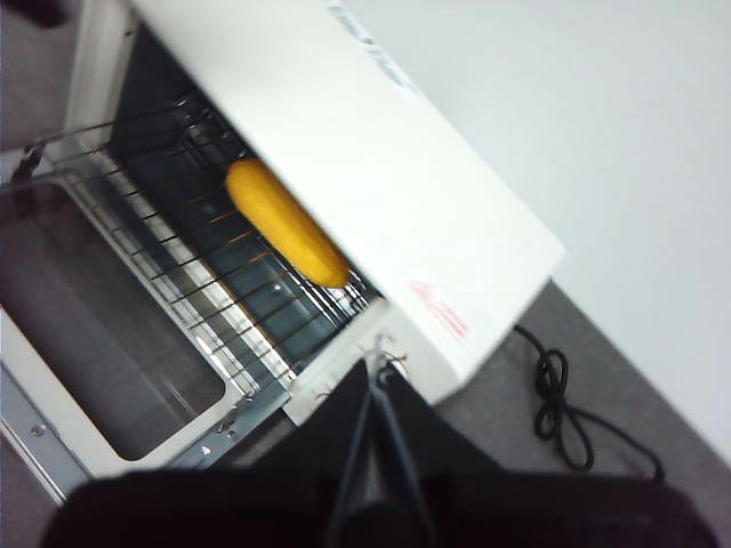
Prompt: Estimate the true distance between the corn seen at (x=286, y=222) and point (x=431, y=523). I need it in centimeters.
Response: 35.6 centimetres

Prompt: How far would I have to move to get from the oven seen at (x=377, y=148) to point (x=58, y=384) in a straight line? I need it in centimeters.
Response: 27.1 centimetres

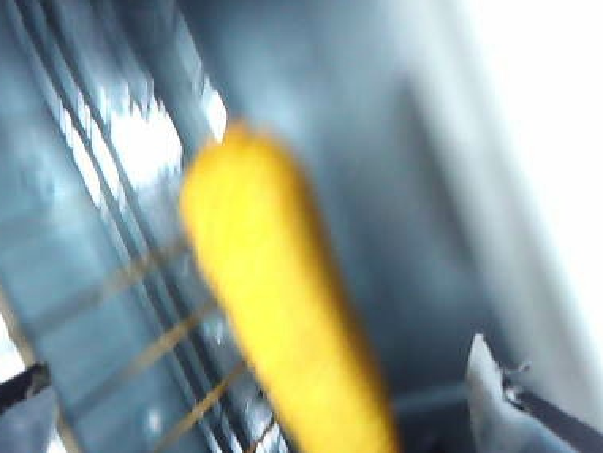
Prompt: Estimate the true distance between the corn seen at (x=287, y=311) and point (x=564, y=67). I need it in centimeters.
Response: 10.5 centimetres

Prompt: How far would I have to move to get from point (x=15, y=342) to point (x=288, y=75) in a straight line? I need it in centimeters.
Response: 16.8 centimetres

